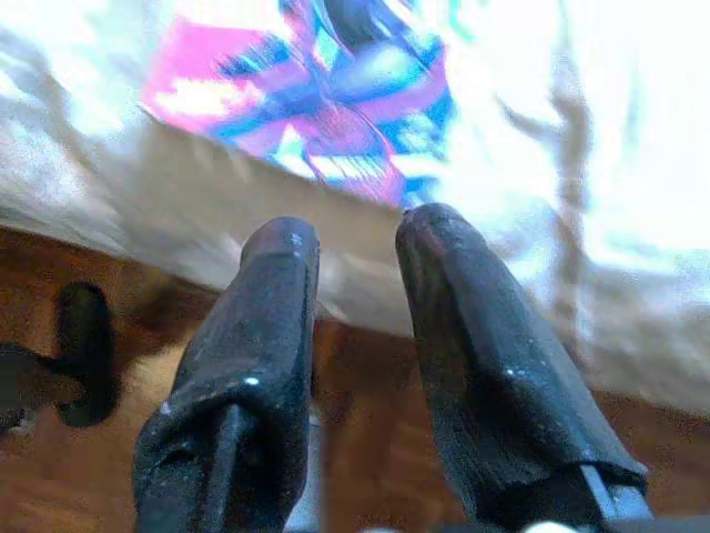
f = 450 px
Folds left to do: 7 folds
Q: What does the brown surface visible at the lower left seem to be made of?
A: It seems to be made of wood.
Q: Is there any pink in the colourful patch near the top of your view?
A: Yes, the colourful patch has pink in it.
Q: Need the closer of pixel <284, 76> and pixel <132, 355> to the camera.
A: pixel <284, 76>
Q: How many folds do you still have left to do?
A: 7 folds
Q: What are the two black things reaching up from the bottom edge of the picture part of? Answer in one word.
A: Gripper
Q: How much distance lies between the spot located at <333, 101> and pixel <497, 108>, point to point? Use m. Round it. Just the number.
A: 0.09
